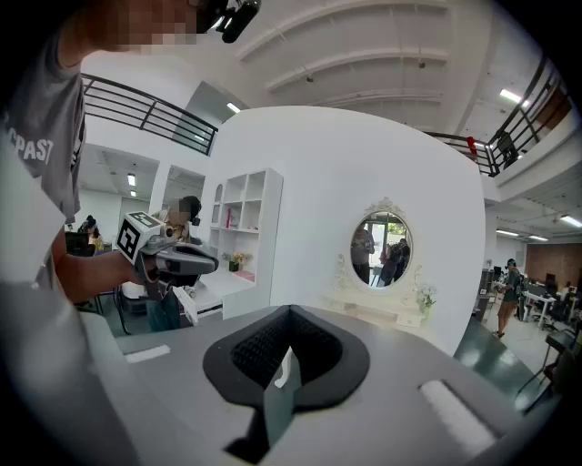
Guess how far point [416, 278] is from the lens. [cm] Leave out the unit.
75.1
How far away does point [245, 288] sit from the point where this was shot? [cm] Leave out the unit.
116.9
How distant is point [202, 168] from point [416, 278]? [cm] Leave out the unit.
380.9
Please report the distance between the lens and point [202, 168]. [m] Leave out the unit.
2.559
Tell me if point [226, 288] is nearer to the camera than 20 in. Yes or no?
no
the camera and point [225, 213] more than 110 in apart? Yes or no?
no
